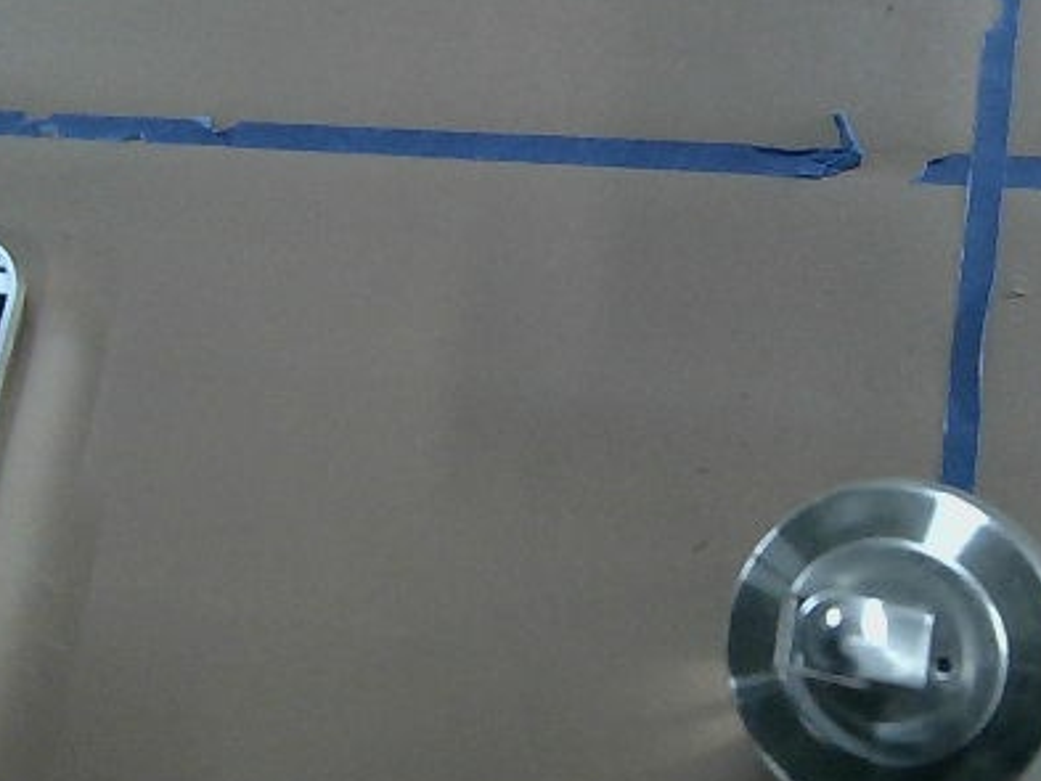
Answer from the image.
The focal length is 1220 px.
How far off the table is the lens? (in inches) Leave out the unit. 14.2
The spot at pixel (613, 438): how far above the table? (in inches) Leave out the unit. 0.0
